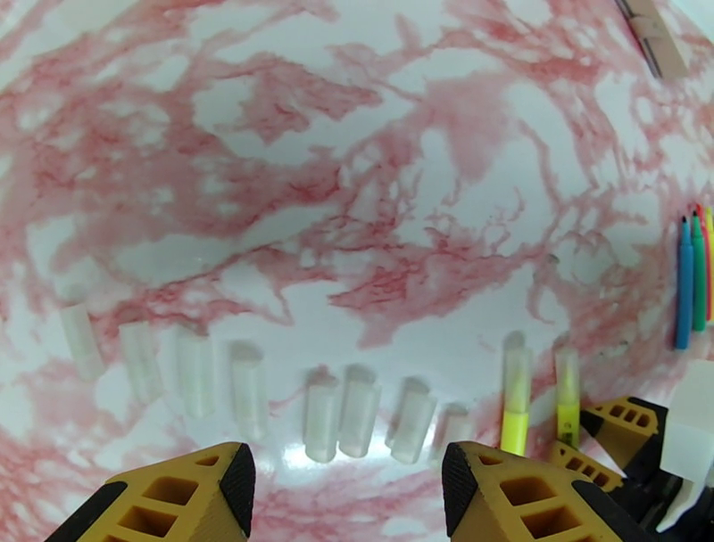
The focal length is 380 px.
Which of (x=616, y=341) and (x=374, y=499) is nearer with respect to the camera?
(x=374, y=499)

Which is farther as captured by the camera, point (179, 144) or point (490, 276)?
point (490, 276)

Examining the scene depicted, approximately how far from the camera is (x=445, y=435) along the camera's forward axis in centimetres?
18.9

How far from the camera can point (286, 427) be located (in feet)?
0.561

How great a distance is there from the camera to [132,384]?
15.4 centimetres

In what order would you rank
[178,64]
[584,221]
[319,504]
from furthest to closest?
[584,221]
[319,504]
[178,64]

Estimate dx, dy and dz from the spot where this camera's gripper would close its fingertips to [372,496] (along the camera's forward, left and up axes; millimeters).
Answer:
(94, -10, -74)

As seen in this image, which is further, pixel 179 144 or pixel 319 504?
pixel 319 504

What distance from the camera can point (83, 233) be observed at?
0.145 meters

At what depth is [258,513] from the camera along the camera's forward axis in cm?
17.2

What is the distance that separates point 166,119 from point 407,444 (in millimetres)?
201

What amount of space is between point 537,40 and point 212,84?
200 millimetres

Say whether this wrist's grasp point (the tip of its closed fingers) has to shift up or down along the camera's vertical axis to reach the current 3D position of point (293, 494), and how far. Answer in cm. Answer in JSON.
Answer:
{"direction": "down", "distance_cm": 6.7}

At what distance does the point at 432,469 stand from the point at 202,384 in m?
0.132

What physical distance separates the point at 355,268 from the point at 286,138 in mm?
67

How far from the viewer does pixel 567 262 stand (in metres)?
0.198

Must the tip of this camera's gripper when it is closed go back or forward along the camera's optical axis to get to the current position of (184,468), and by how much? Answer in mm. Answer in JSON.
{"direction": "back", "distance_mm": 18}

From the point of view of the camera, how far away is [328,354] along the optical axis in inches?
6.79

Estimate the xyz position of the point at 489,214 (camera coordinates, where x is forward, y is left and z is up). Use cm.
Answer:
(18.4, -7.2, 3.2)

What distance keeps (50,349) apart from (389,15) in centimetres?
25.1

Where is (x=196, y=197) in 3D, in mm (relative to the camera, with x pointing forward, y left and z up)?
(156, 68, 35)

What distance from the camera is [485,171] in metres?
0.182

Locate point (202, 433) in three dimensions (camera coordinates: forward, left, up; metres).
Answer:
(0.163, 0.072, -0.077)

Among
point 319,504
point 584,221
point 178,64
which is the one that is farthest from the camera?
point 584,221

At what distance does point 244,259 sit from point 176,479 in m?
0.108

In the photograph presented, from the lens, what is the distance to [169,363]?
0.158 metres

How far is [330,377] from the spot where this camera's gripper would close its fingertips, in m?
0.084
